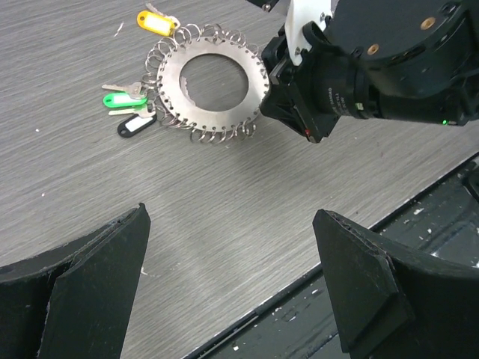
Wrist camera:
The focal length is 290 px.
Which direction in the image, down or up, should the bare key seen at (135, 90) be moved toward the yellow-tagged key seen at (153, 22)?

Up

From the yellow-tagged key seen at (153, 22), which vertical direction in the image leads to the green-tagged key seen at (115, 100)? Say up or down.

Down

Would the fingertips go beyond being level with the green-tagged key seen at (115, 100) if the gripper moved 8.5 centimeters the way it points? Answer yes or no.

No

i'm wondering: would 60 centimeters forward take the fingertips past the bare key seen at (135, 90)? Answer yes or no.

Yes

What lateral direction in this image must the yellow-tagged key seen at (153, 22) travel to become aligned with the gripper?

Right

Which way must the green-tagged key seen at (115, 100) move, left or right in the image, to line up with the gripper?

Right

